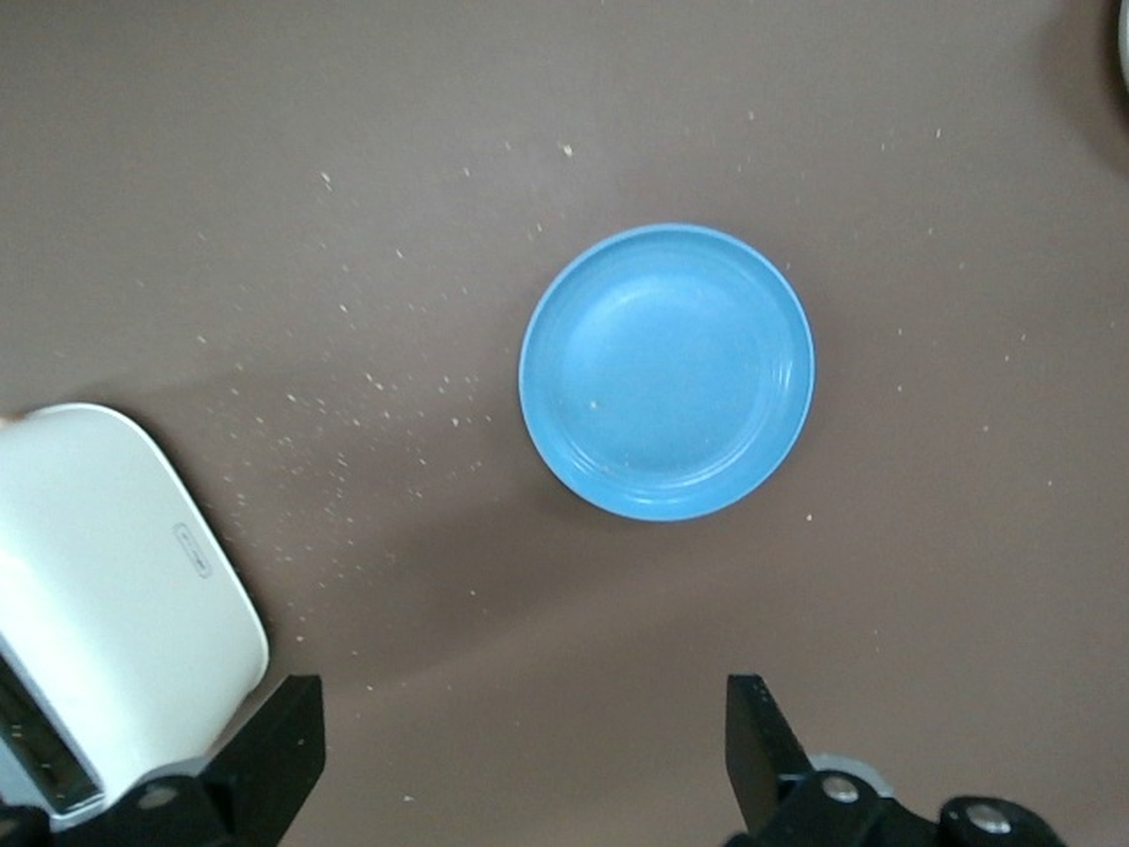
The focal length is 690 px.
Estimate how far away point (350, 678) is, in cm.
50.6
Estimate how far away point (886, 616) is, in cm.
53.1
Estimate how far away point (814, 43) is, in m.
0.44
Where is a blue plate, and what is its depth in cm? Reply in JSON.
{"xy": [667, 371], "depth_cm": 46.9}
